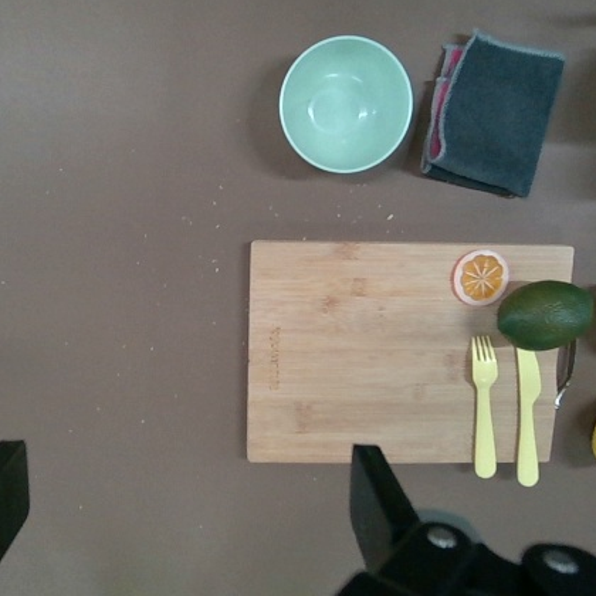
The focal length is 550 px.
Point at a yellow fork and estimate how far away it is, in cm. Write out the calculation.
Location: (484, 354)
Edges: (484, 336), (487, 477)
Size in pixels = √((487 − 484)² + (477 − 336)²) = 141 px
Physical size ≈ 15.4 cm
Depth = focal length × physical size / size in pixels = 550 × 15.4 / 141 = 60.1 cm
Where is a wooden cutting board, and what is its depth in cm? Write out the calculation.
Location: (361, 329)
Edges: (408, 462), (411, 245)
Size in pixels = √((411 − 408)² + (462 − 245)²) = 217 px
Physical size ≈ 23.5 cm
Depth = focal length × physical size / size in pixels = 550 × 23.5 / 217 = 59.6 cm
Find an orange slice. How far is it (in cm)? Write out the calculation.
Location: (480, 273)
Edges: (453, 277), (508, 277)
Size in pixels = 508 − 453 = 55 px
Physical size ≈ 5.6 cm
Depth = focal length × physical size / size in pixels = 550 × 5.6 / 55 = 56.0 cm
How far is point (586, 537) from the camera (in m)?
0.61
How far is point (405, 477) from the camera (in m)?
0.60
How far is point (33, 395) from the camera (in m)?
0.59
